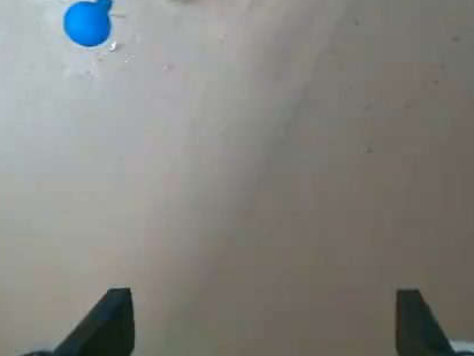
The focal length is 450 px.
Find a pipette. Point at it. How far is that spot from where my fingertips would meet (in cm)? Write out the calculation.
Where the fingertips would meet: at (268, 294), depth ≈ 15.6 cm
Pipette: at (86, 23), depth ≈ 33.6 cm
Forward = object depth − fingertip depth = 33.6 − 15.6 = 18.0 cm
Right of the fingertips ≈ -14.8 cm
Down from the fingertips ≈ -14.1 cm
Total distance = √(forward² + right² + down²) = √(18.0² + (-14.8)² + (-14.1)²) = 27.2 cm
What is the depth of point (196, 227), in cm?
57.6
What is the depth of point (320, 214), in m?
0.57
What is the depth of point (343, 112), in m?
0.55
